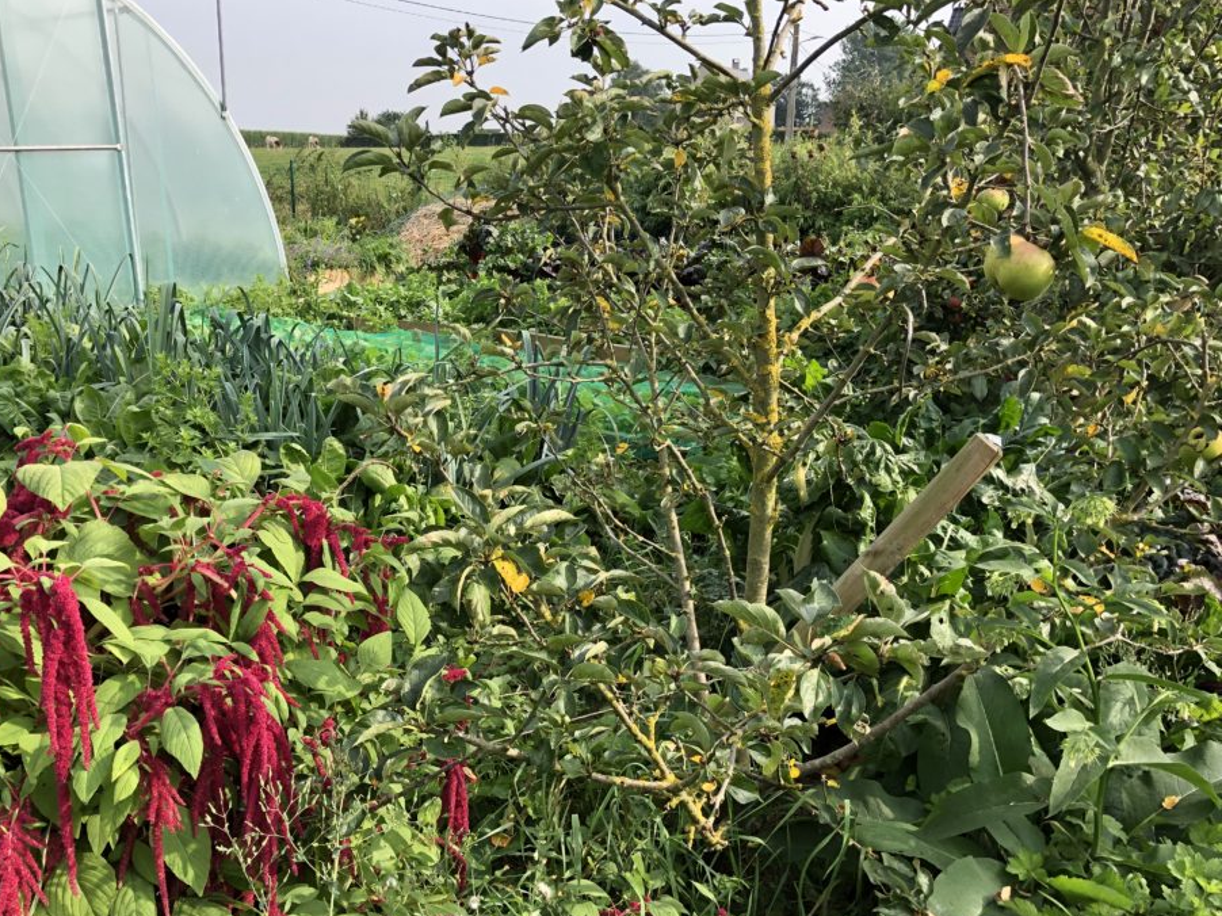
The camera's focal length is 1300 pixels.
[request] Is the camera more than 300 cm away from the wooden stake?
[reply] No.
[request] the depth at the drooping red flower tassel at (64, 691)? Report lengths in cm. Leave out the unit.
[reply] 169
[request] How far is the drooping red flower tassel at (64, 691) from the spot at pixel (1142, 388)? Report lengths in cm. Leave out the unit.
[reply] 198
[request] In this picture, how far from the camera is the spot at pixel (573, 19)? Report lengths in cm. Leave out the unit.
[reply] 194
